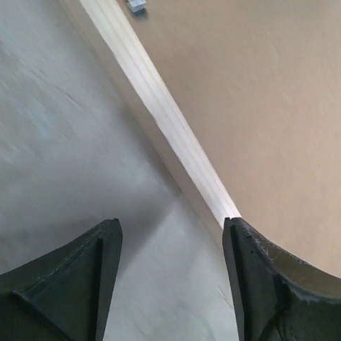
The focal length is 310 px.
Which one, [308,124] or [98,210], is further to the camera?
[308,124]

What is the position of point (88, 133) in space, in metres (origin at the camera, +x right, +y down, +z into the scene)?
(-0.038, -0.017, 0.145)

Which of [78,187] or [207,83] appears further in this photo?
[207,83]

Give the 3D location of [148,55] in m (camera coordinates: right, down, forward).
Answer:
(-0.010, -0.054, 0.145)

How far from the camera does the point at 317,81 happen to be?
0.703 feet

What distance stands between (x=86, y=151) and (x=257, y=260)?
9.3 cm

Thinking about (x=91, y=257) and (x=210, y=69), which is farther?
(x=210, y=69)

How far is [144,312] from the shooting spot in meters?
0.170

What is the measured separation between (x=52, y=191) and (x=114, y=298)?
0.214 feet

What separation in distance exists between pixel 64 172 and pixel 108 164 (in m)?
0.021

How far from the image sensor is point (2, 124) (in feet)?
0.421

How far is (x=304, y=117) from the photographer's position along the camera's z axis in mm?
211

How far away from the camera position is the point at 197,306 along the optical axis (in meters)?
0.188

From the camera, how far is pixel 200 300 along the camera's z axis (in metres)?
0.188

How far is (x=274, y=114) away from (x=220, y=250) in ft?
0.310

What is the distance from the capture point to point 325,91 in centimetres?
22.0

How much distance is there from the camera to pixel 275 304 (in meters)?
0.071
